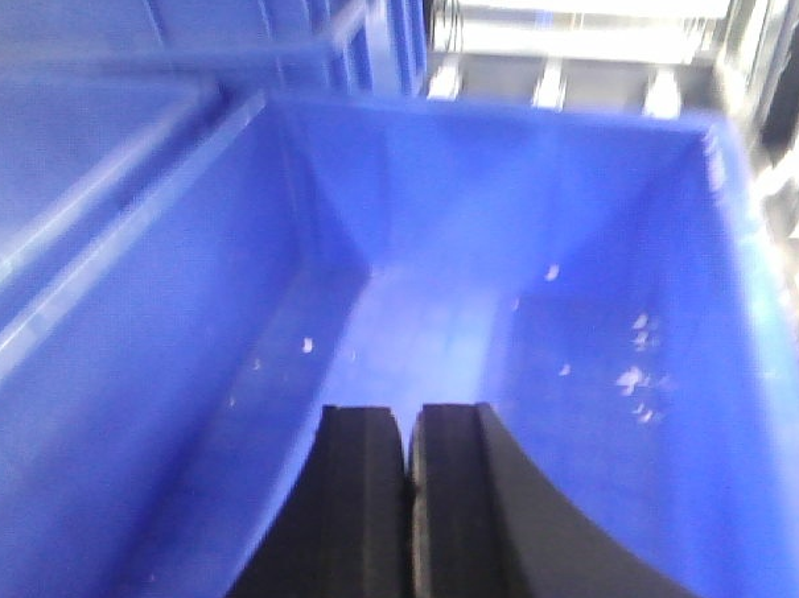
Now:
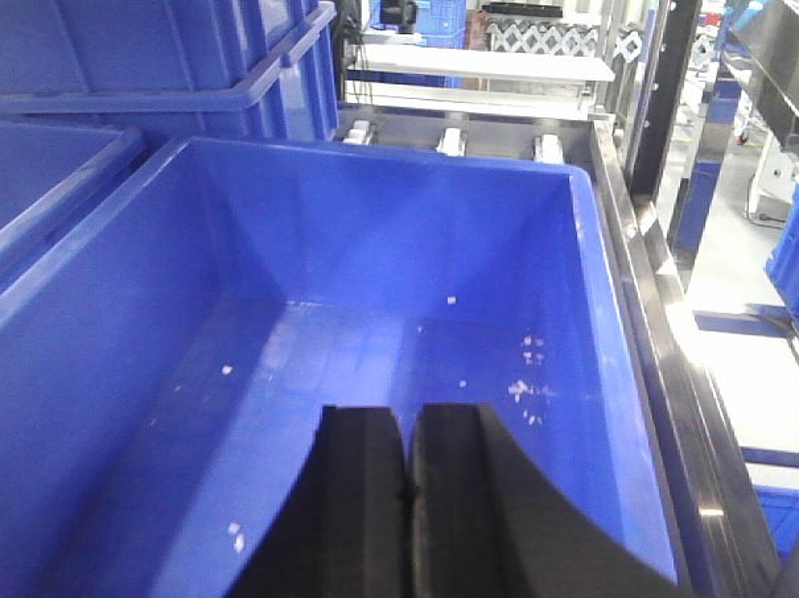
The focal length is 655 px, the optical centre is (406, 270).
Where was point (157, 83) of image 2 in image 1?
[235, 34]
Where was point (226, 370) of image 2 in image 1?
[307, 347]
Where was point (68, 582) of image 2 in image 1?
[144, 572]
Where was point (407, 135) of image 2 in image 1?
[500, 82]
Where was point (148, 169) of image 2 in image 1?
[225, 130]
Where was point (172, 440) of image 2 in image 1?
[252, 420]
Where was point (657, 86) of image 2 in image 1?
out of view
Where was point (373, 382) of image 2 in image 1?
[463, 364]
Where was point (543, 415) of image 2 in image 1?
[663, 410]
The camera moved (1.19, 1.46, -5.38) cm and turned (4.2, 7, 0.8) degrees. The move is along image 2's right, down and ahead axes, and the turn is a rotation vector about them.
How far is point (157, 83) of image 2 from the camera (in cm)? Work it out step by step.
In image 1: (235, 34)
Lens distortion: small
Corrected for the turn = (235, 34) rotated by (-4.2, -7, -0.8) degrees = (148, 82)
Disparity in x = 148 - 157 = -9 px, too small to triangulate
Depth ~ 56.2 cm
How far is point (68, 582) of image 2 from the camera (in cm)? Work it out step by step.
In image 1: (144, 572)
Lens distortion: small
Corrected for the turn = (144, 572) rotated by (-4.2, -7, -0.8) degrees = (38, 658)
Disparity in y = 658 - 582 = 76 px
Pixels from centre = 658 - 270 = 388 px
Depth = (focal length * move down - pixels from centre * move ahead) / disparity = (655 * 1.46 - 388 * (-5.38)) / 76 = (956.3 - (-2087.44)) / 76 = 3043.74 / 76 = 40.0 cm
